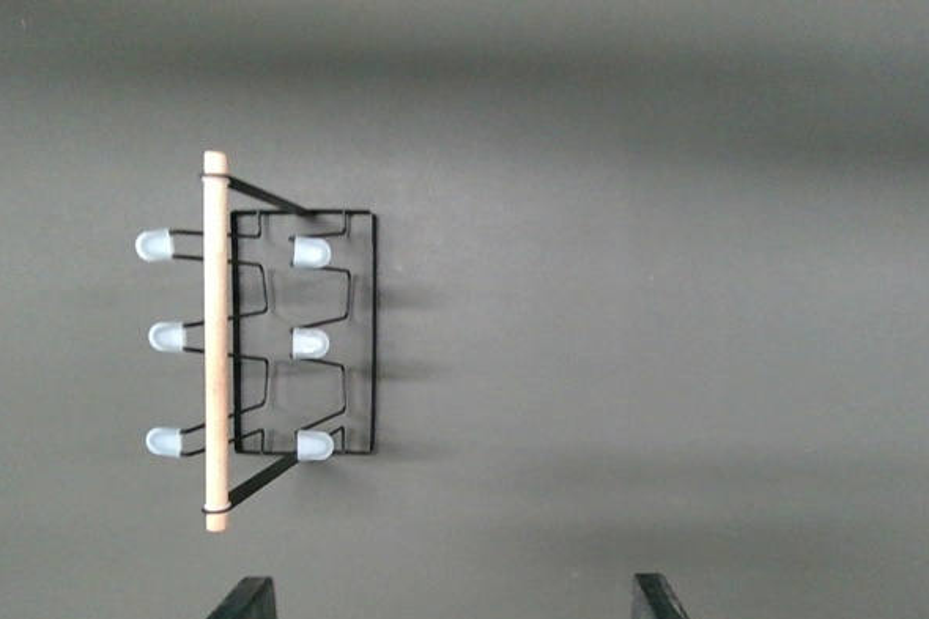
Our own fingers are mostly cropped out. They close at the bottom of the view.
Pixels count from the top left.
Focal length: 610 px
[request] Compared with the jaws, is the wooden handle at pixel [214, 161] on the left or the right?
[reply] left
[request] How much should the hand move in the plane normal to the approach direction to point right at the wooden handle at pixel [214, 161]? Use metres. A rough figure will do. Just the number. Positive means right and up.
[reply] [-0.17, 0.18]
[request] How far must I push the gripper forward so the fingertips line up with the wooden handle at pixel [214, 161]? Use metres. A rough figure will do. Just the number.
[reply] 0.24
